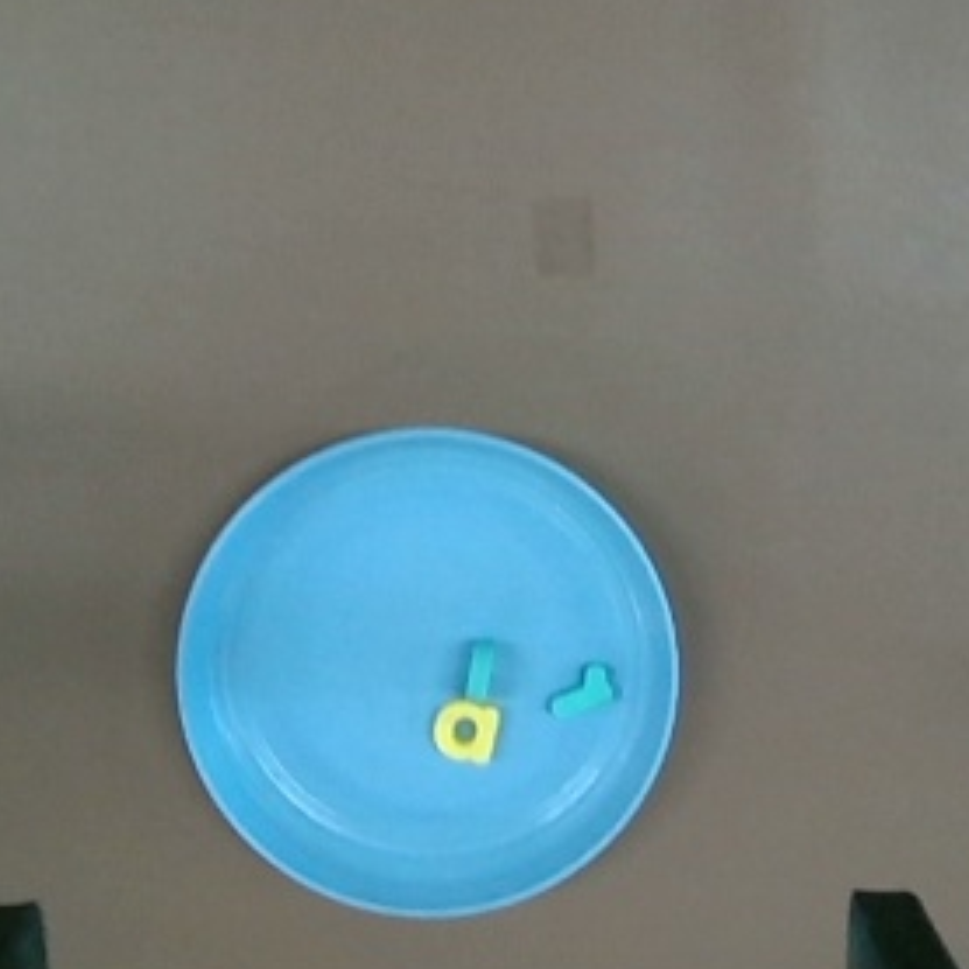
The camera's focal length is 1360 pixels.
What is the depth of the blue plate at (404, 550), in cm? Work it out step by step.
Physical size ≈ 19.7 cm
Edge pixels: (180, 673), (676, 673)
Size in pixels = 676 − 180 = 496 px
Distance from the camera = focal length × physical size / size in pixels = 1360 × 19.7 / 496 = 54.0 cm
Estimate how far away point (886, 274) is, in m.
0.547
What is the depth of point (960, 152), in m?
0.542
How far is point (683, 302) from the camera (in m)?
0.545
